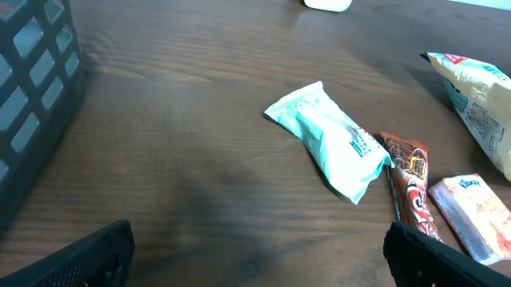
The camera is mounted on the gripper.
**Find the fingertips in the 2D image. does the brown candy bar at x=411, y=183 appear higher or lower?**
Higher

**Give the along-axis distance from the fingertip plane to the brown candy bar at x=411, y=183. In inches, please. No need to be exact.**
5 inches

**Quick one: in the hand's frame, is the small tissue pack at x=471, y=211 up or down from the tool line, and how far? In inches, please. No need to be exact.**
Down 3 inches

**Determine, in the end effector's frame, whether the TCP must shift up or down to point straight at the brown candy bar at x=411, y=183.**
Down

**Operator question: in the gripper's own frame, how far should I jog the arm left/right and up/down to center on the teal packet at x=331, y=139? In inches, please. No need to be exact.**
Right 3 inches and down 1 inch

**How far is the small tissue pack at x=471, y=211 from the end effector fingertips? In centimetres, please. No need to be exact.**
23 centimetres

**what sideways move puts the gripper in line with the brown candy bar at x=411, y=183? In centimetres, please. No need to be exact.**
Right 14 centimetres

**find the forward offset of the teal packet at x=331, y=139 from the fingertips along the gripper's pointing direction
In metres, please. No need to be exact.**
0.14 metres

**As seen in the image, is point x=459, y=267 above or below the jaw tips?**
Below

